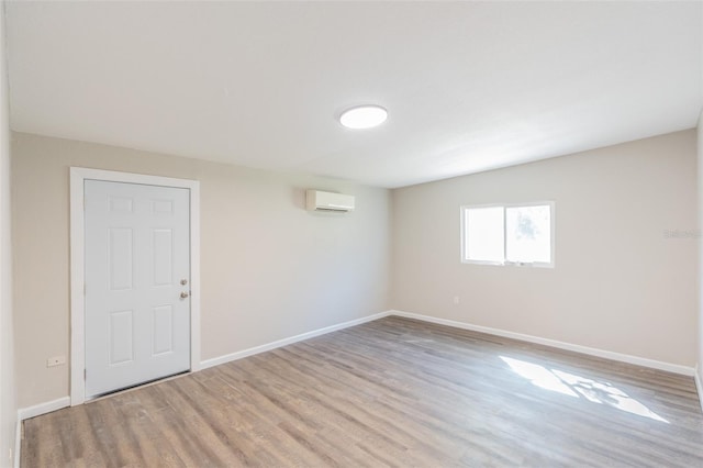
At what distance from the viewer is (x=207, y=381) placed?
128 inches

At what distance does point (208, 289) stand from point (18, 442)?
5.83ft

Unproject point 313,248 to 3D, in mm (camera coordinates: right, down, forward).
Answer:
(-560, 219, 4703)

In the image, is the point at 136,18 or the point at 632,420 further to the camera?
the point at 632,420

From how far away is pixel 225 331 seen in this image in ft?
12.4

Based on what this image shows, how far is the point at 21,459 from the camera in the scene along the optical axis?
2102mm

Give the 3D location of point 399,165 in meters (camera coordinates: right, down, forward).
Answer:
(0.62, -0.89, 4.12)

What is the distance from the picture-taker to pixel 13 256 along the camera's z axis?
8.04ft

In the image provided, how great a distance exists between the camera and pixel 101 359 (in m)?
2.96

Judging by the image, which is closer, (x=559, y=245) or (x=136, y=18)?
(x=136, y=18)

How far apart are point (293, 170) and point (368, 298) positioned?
258 centimetres

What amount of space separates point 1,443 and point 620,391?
423cm

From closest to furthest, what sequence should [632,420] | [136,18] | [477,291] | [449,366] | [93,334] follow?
[136,18] < [632,420] < [93,334] < [449,366] < [477,291]

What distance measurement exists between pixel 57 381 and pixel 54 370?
10cm

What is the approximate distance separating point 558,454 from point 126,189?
414 cm

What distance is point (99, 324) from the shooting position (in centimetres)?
296

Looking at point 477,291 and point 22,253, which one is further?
point 477,291

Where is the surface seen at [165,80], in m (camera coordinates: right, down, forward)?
(-1.10, -0.91, 1.89)

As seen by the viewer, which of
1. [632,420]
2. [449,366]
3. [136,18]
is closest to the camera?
[136,18]

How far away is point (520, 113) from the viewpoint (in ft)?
8.40

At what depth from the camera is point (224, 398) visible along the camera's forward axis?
2908 mm

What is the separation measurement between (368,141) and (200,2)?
198cm

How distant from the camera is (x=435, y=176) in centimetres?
491
